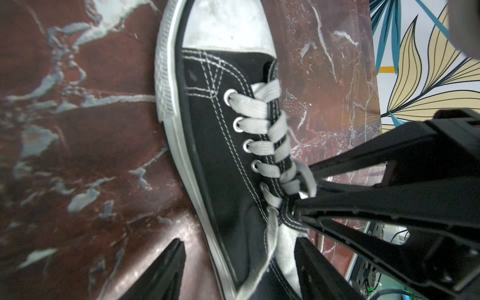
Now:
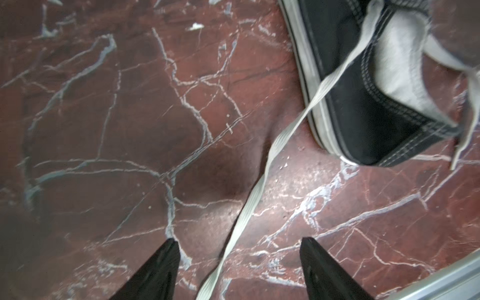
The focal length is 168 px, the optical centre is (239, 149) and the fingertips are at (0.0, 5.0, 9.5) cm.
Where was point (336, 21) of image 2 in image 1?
[241, 208]
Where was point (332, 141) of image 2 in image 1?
out of view
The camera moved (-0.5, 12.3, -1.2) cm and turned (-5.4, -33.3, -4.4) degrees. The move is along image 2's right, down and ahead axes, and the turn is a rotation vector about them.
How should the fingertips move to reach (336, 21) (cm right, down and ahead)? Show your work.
Same point in image 1: (241, 208)
Lens distortion: small
Without the rotation = (241, 208) rotated by (5.4, 33.3, 4.4) degrees = (345, 204)
Parallax in y = 204 - 21 = 183 px
Pixels from centre = 204 - 149 = 55 px
Depth = (focal length × move down - pixels from centre × move ahead) / parallax = (168 × 12.3 - 55 × (-1.2)) / 183 = (2066.4 - (-66)) / 183 = 2132.4 / 183 = 11.7 cm
Right of the camera ≈ 6.8 cm
Down from the camera ≈ -8.4 cm
From the fingertips = (right, down, depth) - fingertips = (6.8, -8.4, 11.7) - (0.0, 5.0, 9.5) = (6.8, -13.4, 2.2) cm
Would closing now pinch that exact spot? no
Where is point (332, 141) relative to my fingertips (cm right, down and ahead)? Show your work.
Same point in image 1: out of view, so can't triangulate
Depth ≈ 12.9 cm
Right of the camera = (x - centre x) × depth / focal length = (332 - 239) × 12.9 / 168 = 7.1 cm
Down from the camera = (y - centre y) × depth / focal length = (141 - 149) × 12.9 / 168 = -0.6 cm
From the fingertips = (right, down, depth) - fingertips = (7.1, -0.6, 12.9) - (0.0, 5.0, 9.5) = (7.1, -5.6, 3.4) cm
Would closing now pinch that exact spot? no
